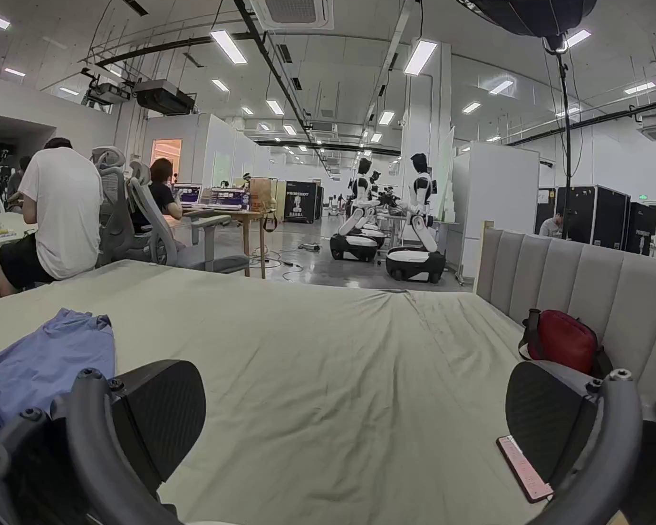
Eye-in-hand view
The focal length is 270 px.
Quick sanity check: the point at <563, 206> more than 1.2 m out from the camera? Answer in JSON.
Answer:
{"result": true}
Depth of the point at <204, 40> from the viewer? I need it in meters. Answer in JSON.
Answer:
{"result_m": 3.41}
Straight-line distance, the point at <462, 49> to the point at <429, 147>? I need it in meters. Answer in JSON.
Answer:
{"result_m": 2.72}
Is the point at <404, 383> at a shallower depth than the point at <507, 129>? Answer in JSON.
Answer:
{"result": true}
So how far away from us is the point at <420, 257> in this picture? I need it in meters. Answer in JSON.
Answer:
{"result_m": 3.04}
Tell me how far it is between the point at <563, 206> and the point at <404, 383>. I need it in meters. Answer in JSON.
Answer:
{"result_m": 4.41}
the depth at the point at <462, 49>? I need it in meters. Answer in JSON.
Answer:
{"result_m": 4.45}
